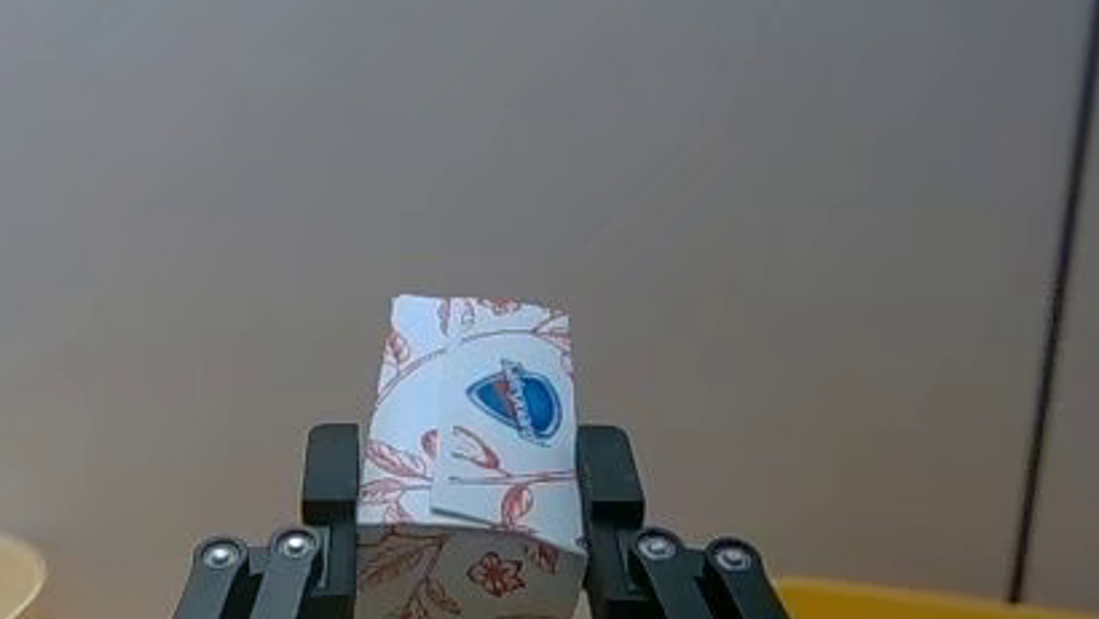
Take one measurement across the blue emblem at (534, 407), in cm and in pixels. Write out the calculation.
Actual size ≈ 1.5 cm
Opposite edges: (486, 376), (560, 425)
Size in the image = sqrt((560 - 486)^2 + (425 - 376)^2) = 89 px
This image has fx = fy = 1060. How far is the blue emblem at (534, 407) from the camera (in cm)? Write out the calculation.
Distance = focal length * actual size / size in the image = 1060 * 1.5 / 89 = 17.9 cm
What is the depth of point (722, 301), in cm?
39.2
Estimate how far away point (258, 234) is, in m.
0.429
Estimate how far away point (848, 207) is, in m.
0.376
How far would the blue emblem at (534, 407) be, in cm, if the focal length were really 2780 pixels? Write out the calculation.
Distance = focal length * actual size / size in the image = 2780 * 1.5 / 89 = 46.9 cm
